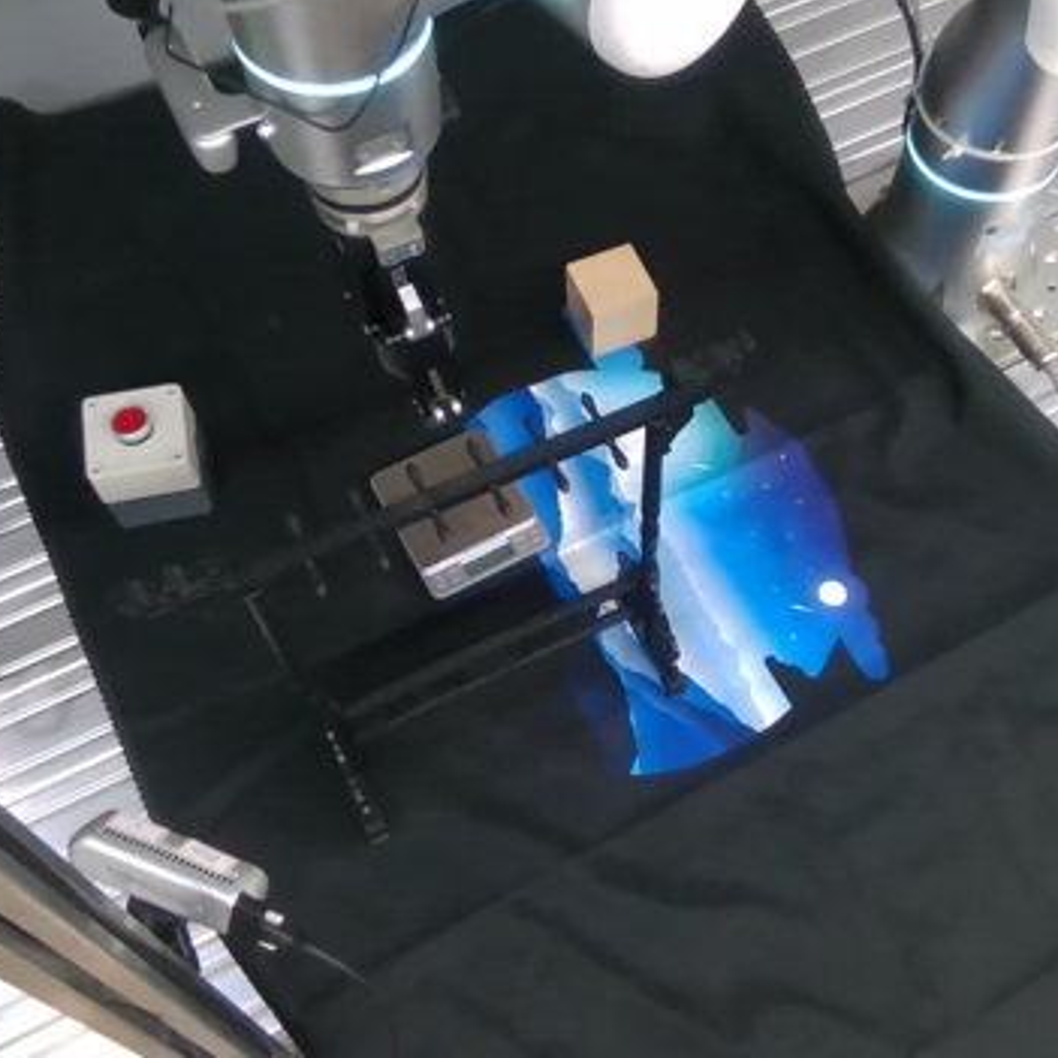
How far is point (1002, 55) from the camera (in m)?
0.968
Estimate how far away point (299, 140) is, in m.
0.717
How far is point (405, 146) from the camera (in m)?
0.736
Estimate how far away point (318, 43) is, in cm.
65.5
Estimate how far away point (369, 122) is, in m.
0.707
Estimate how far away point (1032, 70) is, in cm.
96.7
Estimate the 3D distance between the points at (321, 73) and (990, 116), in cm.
54.0
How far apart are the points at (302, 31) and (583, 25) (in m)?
0.131
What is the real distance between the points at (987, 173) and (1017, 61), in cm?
10.9
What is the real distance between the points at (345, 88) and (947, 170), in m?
0.552
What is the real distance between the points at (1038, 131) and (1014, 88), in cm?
5.0
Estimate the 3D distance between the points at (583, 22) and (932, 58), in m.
0.482
